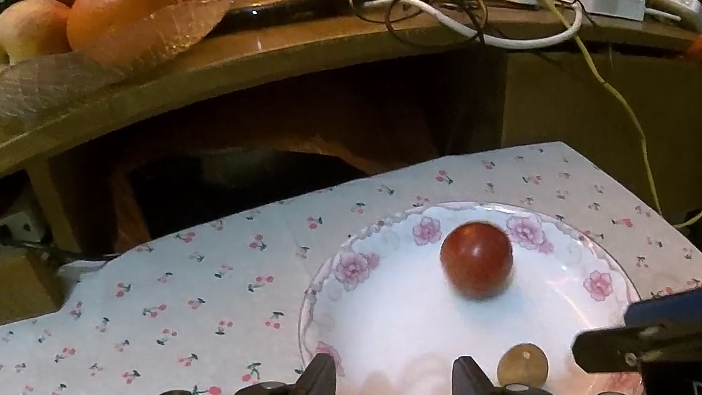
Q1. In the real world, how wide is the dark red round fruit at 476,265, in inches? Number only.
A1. 1.6

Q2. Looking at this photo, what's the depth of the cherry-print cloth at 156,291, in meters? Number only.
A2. 0.283

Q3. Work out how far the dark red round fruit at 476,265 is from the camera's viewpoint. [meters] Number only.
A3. 0.237

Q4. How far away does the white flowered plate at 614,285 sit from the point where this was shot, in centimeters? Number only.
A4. 22.8

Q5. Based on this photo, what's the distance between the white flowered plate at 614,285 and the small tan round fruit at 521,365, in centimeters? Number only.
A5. 8.6

